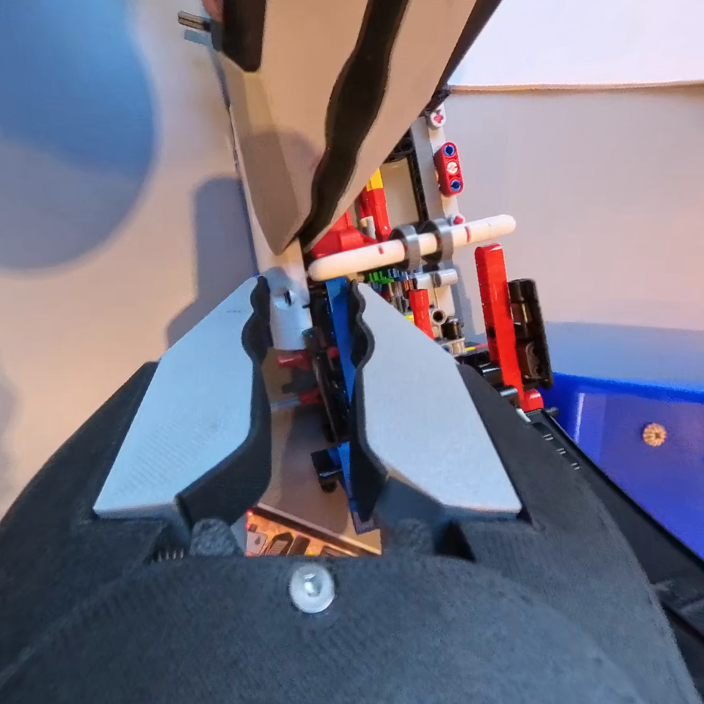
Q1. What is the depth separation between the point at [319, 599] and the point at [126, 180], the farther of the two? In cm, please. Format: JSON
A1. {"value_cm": 10.6}

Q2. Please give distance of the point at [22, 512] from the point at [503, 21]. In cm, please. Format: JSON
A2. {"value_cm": 26.6}

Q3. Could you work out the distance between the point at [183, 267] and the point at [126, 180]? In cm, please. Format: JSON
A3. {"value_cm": 4.7}

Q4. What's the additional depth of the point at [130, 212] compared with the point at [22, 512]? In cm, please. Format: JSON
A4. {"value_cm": 10.6}

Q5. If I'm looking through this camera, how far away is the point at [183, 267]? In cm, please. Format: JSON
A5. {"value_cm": 17.4}

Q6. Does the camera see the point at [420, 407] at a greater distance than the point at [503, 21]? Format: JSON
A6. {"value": false}

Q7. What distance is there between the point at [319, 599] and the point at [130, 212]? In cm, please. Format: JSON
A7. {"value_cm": 17.8}

